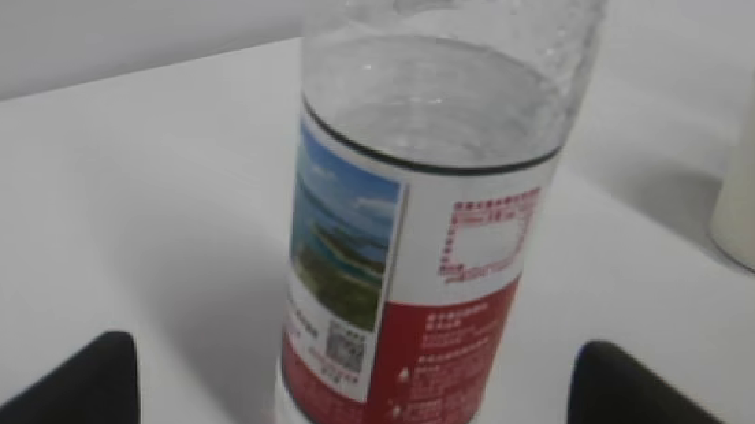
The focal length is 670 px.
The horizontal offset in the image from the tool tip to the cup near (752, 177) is 21 cm to the right.
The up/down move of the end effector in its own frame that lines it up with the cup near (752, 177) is 4 cm down.
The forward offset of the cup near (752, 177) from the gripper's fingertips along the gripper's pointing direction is 24 cm.
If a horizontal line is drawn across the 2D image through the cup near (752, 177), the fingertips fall below it.
